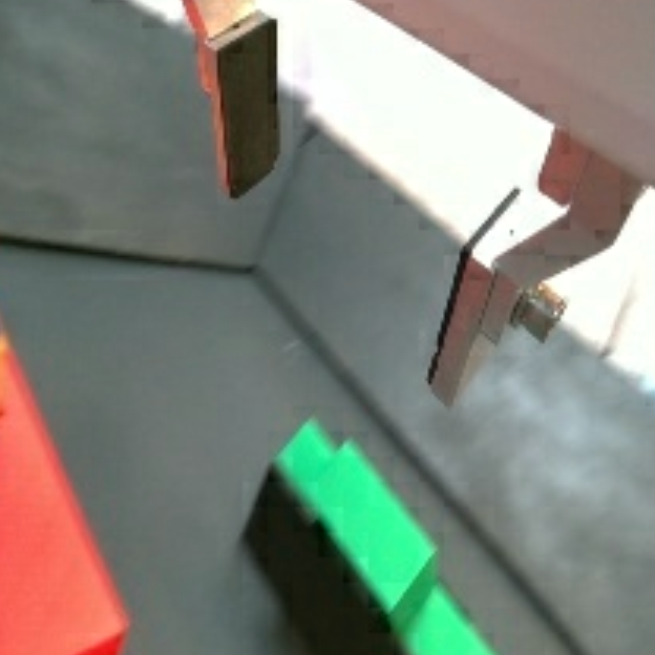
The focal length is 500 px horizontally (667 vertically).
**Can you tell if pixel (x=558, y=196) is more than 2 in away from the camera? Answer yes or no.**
Yes

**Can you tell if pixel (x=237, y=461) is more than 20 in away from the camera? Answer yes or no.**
No

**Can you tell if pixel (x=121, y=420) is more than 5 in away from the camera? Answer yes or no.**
Yes

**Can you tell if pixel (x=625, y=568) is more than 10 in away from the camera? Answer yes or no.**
Yes

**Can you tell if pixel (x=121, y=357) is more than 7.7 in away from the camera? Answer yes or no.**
Yes

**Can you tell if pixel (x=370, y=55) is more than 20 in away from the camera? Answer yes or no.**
Yes

